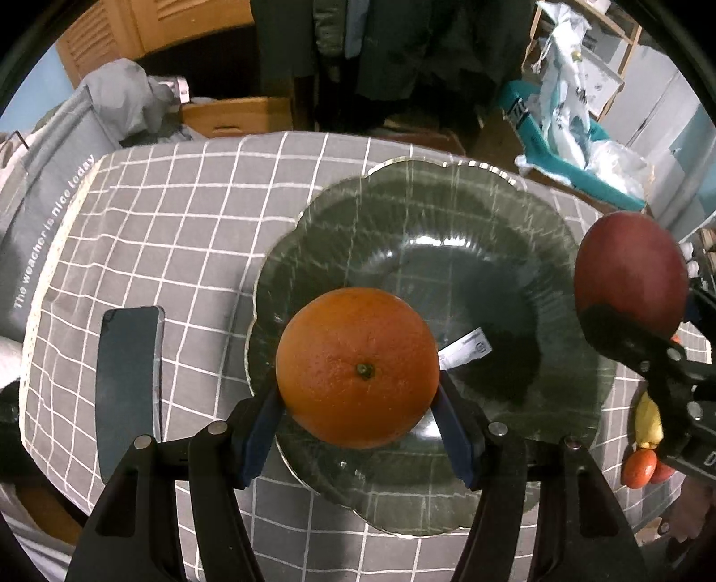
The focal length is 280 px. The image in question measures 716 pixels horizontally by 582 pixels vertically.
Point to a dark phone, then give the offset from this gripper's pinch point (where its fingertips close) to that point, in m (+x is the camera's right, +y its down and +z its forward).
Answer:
(128, 385), offset (-0.179, 0.031, 0.022)

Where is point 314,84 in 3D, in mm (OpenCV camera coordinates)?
(-105, -545, 522)

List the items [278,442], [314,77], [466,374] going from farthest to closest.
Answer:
[314,77], [466,374], [278,442]

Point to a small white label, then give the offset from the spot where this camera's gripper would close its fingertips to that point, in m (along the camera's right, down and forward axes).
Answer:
(466,348), offset (0.079, -0.001, 0.054)

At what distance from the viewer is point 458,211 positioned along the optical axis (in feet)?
0.672

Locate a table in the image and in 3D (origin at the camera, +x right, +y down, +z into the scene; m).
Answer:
[188,233], at (-0.150, -0.061, 0.207)

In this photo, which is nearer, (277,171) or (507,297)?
(507,297)

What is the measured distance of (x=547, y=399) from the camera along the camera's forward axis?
0.529 feet

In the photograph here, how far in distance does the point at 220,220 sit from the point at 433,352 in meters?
0.206

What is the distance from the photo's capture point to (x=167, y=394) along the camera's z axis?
0.166 meters

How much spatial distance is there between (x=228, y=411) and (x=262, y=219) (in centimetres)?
15.3

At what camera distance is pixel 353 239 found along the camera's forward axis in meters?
0.197

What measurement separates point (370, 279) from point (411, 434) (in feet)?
0.373

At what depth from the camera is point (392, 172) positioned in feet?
0.636

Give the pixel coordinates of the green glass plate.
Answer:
(425, 215)

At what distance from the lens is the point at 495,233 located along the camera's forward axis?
0.195 m

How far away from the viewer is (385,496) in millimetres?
150

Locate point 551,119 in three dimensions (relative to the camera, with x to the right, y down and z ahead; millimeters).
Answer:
(354, -331, 319)

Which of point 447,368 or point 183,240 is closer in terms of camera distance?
point 447,368

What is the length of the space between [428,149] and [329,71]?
320 millimetres

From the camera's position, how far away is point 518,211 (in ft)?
0.585
